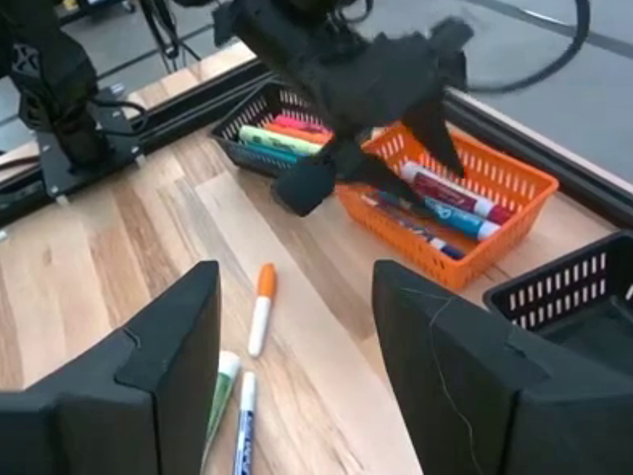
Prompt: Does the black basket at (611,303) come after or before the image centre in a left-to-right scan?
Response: after

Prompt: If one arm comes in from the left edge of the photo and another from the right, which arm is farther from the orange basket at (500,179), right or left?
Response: left

